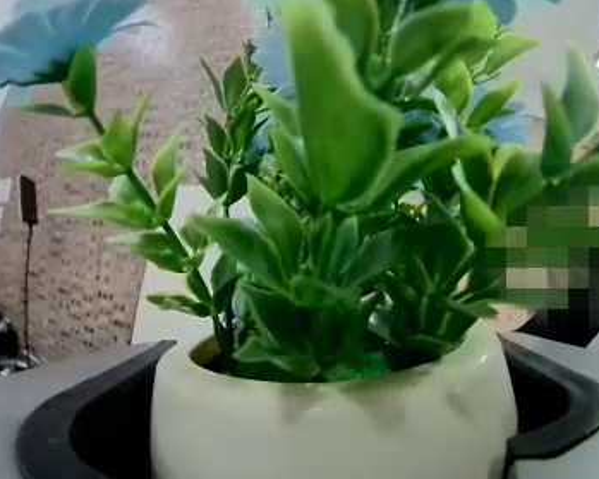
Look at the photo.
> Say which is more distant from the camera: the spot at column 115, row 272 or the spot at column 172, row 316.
the spot at column 115, row 272
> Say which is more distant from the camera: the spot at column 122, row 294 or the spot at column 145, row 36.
the spot at column 145, row 36
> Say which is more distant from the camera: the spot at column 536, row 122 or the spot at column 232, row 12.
the spot at column 232, row 12
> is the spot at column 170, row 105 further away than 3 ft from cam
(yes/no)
yes
